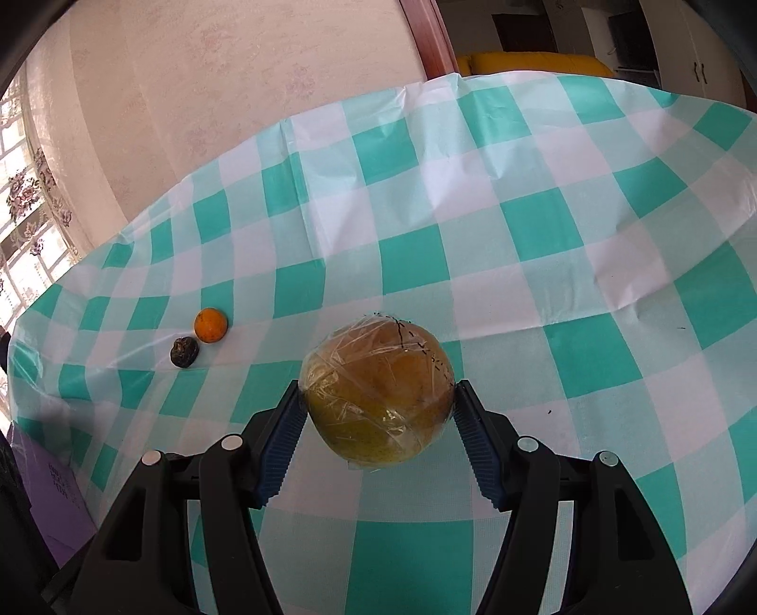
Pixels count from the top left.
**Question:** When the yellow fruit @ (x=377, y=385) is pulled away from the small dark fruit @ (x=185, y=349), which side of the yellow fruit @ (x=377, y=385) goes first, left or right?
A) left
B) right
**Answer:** B

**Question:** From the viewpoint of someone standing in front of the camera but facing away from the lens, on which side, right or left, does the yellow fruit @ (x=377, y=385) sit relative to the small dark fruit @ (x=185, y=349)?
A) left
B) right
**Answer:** B

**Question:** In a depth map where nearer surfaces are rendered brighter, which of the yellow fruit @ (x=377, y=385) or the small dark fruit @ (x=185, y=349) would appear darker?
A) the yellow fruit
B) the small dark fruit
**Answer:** B

